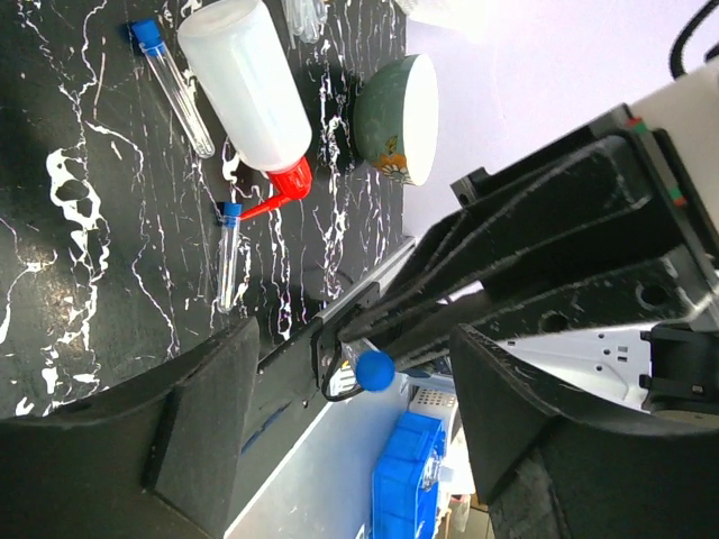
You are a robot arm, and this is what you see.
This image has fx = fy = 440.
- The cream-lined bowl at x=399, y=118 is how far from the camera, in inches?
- around 18.8 in
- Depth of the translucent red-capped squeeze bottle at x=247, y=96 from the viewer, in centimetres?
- around 28.2 cm
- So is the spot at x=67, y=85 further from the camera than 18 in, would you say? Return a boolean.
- false
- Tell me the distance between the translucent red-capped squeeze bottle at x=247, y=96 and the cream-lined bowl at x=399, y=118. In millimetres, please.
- around 233 mm
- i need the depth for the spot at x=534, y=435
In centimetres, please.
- around 7.9 cm
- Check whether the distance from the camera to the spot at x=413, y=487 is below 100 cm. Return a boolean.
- true
